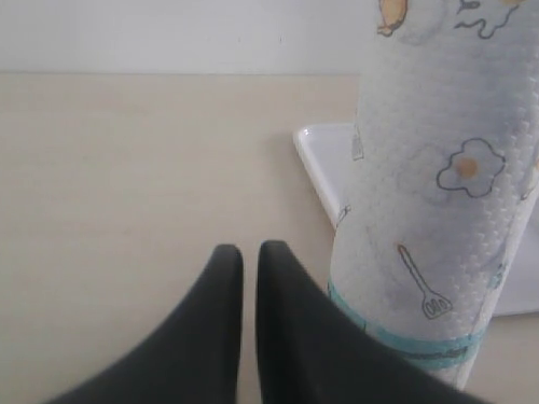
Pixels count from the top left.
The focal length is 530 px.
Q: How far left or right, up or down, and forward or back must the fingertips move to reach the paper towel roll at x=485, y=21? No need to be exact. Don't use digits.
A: seventy-two millimetres to the right, then fifty-five millimetres up, then seventy-two millimetres forward
